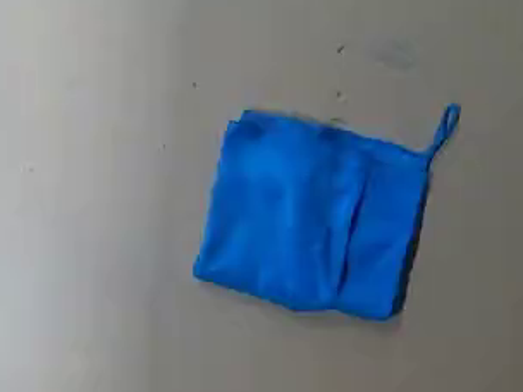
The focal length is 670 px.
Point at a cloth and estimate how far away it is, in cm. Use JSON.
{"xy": [317, 203], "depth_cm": 54.3}
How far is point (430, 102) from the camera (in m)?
0.54
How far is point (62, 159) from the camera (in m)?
0.56
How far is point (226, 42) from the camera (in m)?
0.54
